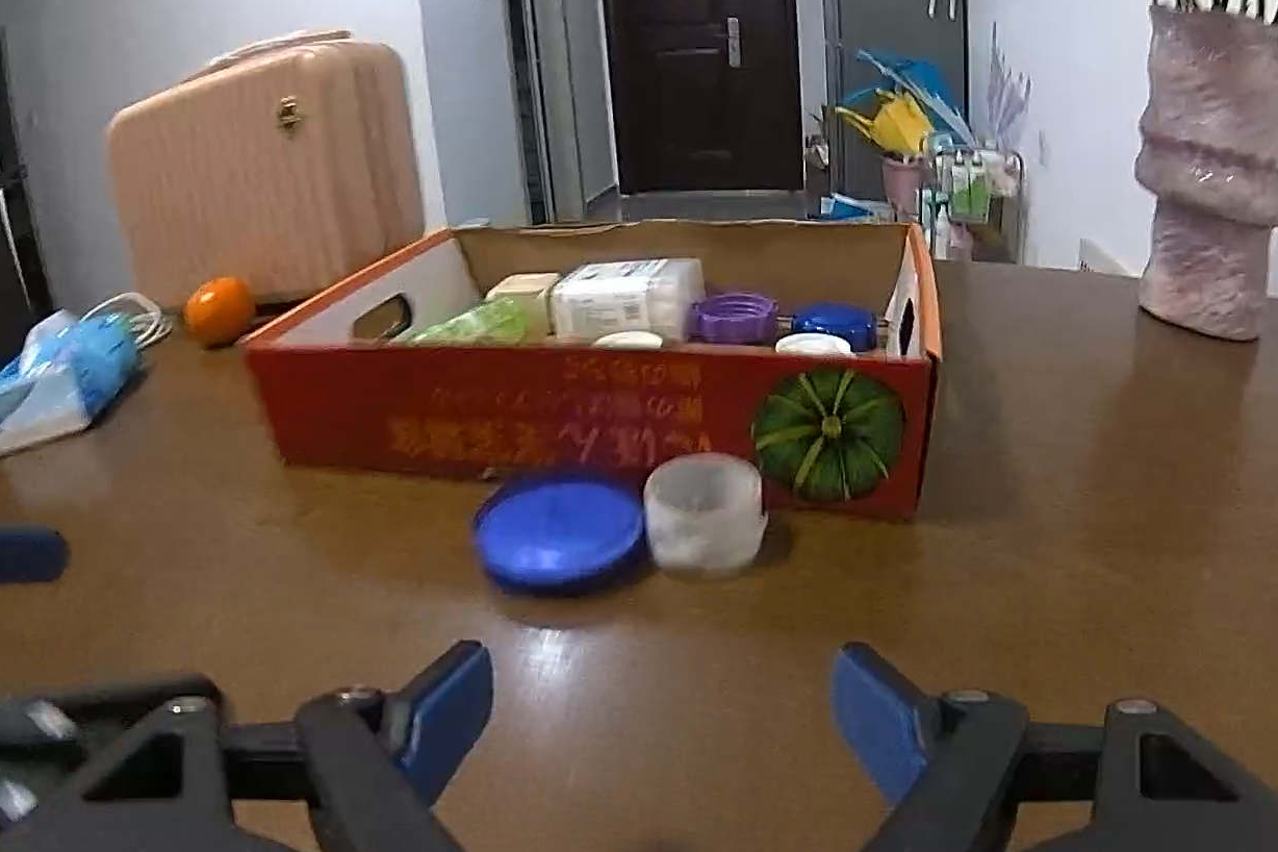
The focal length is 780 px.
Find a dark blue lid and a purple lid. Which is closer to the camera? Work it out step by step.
Dark blue lid: at (550, 532), depth ≈ 29.6 cm
Purple lid: at (741, 317), depth ≈ 46.2 cm
Depths: 29.6 < 46.2
Answer: dark blue lid
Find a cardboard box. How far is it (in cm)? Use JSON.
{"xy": [839, 433], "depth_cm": 28.9}
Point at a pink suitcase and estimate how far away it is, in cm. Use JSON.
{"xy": [273, 171], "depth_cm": 57.2}
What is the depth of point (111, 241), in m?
3.117
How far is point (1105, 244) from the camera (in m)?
1.232
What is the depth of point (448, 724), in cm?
11.6
